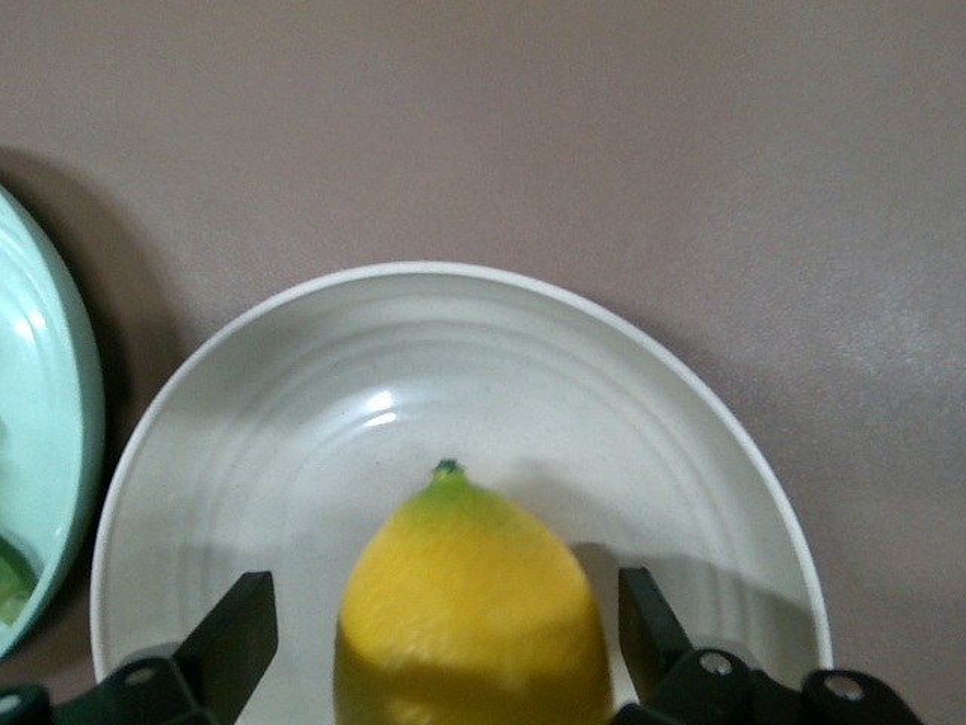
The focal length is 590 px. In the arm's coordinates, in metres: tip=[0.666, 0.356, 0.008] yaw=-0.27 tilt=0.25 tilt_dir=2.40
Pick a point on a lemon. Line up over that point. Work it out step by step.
Lemon: at (471, 620)
Spot straight below the gripper: (448, 577)
Offset right in the picture ≈ 0.018 m
Offset up in the picture ≈ 0.009 m, ignoring height (the point only appears below the landing spot because of the viewpoint)
Picture right, in the arm's axes = (cos(yaw), sin(yaw)) = (cos(-0.27), sin(-0.27)) = (0.964, -0.267)
Picture up, in the arm's axes = (-sin(yaw), cos(yaw)) = (0.267, 0.964)
Move = offset right * picture right + offset up * picture up = 0.018 * (0.964, -0.267) + 0.009 * (0.267, 0.964) = (0.020, 0.004) m
Goal = tip + move = (0.666, 0.356) + (0.020, 0.004) = (0.686, 0.360) m
Length of the move = sqrt(0.020^2 + 0.004^2) = 0.02040 m
Lined up to begin with (within 0.02 m)? 0.02040 >= 0.02, so no
